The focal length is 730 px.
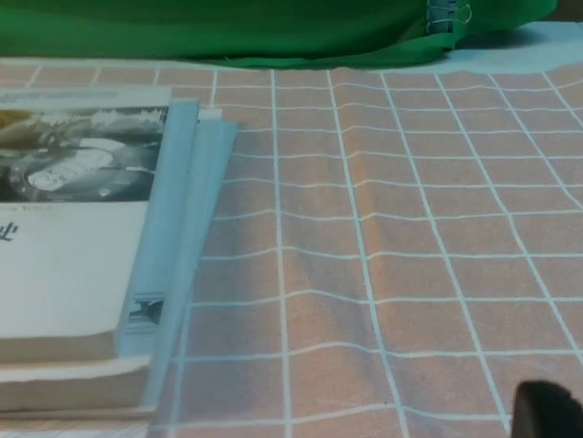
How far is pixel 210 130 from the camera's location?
1.449ft

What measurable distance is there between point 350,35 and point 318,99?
8.5cm

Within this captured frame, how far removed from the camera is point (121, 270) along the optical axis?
0.289 meters

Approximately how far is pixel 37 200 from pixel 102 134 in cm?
6.4

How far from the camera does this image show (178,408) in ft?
0.911

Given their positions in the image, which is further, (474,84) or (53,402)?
(474,84)

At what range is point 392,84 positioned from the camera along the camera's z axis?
21.75 inches

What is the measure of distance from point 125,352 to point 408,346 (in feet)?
0.390

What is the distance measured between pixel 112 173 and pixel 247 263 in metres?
0.076

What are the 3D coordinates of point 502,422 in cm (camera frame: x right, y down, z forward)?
(8.1, 7.8, 27.3)

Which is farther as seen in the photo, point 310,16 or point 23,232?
point 310,16

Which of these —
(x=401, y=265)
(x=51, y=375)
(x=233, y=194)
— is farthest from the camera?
(x=233, y=194)

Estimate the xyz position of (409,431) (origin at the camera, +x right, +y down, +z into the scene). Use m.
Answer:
(0.044, 0.079, 0.266)

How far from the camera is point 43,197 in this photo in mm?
335

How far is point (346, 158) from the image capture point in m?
0.454

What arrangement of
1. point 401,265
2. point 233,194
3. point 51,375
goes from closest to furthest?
point 51,375, point 401,265, point 233,194

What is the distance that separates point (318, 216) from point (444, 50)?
0.267 meters

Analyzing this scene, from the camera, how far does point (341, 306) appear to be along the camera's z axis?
0.329m

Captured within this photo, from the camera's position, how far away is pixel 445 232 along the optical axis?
38.4cm

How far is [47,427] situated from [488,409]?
164 mm

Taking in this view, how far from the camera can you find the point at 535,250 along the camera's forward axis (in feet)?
1.211

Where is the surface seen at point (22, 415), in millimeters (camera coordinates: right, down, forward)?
(-95, 70, 266)

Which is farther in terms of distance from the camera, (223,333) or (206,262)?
(206,262)
